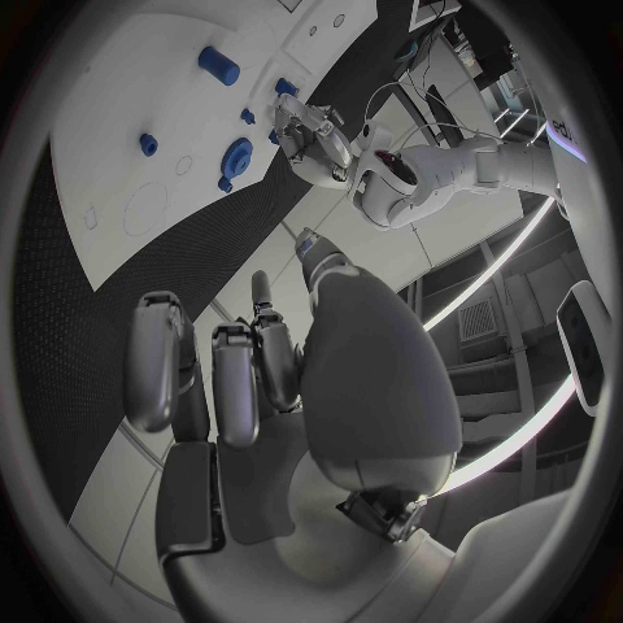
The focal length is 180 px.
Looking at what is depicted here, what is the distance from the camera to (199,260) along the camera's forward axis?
415mm

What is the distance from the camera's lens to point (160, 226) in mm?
189

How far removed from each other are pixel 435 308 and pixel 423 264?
1428 millimetres

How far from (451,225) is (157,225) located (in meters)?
1.801

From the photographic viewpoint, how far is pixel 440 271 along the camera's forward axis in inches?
90.54

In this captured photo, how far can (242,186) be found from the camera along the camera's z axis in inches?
13.57

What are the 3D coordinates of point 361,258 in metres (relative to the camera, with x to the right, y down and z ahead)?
(0.501, -0.385, 1.545)

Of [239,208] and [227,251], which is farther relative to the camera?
[227,251]

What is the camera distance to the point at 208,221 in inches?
12.85

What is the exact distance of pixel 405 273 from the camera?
1.437 metres

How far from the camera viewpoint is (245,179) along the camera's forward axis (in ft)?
1.106

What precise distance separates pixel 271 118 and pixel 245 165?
0.086 meters

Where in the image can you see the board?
(118, 170)

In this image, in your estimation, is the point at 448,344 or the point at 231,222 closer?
the point at 231,222

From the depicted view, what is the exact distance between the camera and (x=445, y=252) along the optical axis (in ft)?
4.042

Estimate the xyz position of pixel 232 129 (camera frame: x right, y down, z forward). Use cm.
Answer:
(-10.6, -20.8, 18.5)

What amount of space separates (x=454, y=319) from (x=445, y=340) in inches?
11.75

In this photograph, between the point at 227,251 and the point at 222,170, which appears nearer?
the point at 222,170
